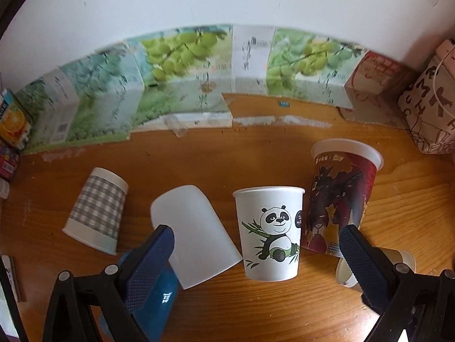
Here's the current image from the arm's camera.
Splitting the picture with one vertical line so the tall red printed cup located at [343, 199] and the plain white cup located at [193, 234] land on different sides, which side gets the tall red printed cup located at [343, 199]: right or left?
right
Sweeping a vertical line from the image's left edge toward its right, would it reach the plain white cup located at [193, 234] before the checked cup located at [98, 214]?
no
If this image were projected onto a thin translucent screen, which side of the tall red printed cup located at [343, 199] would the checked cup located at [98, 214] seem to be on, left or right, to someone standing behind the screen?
right
